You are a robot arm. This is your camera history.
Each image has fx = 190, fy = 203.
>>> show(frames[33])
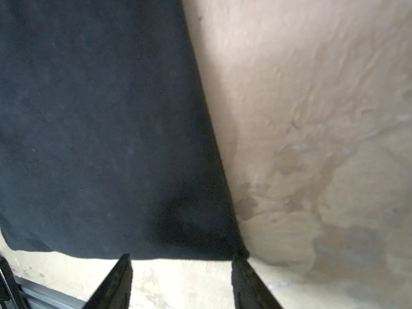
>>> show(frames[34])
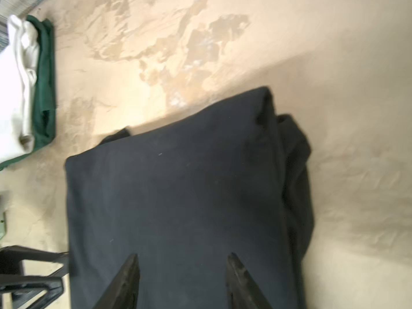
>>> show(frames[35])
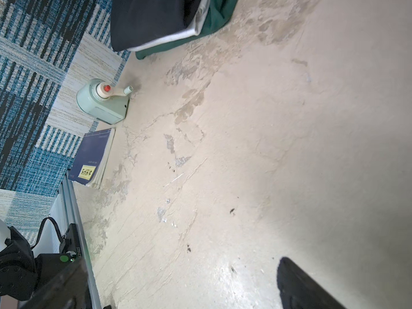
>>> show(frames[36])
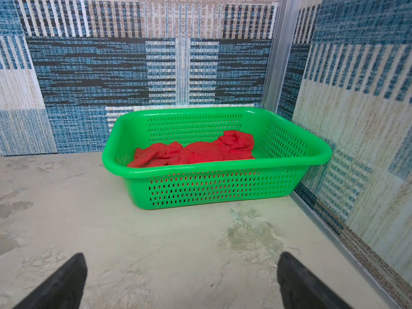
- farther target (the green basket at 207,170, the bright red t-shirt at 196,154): The bright red t-shirt.
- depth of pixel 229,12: 449 mm.
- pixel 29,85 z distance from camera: 403 mm.
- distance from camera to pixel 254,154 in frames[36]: 514 mm.
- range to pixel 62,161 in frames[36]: 425 mm.
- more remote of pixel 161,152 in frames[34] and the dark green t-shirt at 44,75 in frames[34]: The dark green t-shirt at 44,75 in frames[34].
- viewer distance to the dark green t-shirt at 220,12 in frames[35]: 274 mm.
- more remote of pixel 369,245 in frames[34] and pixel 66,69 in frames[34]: Pixel 66,69 in frames[34].
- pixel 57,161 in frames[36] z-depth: 424 mm.
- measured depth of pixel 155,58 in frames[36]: 452 mm.
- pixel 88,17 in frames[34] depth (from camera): 286 mm.
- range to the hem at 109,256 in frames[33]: 134 mm.
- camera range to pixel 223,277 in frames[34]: 141 mm.
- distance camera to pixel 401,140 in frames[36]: 281 mm.
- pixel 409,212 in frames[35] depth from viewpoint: 129 mm.
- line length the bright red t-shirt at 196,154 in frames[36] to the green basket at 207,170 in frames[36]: 137 mm.
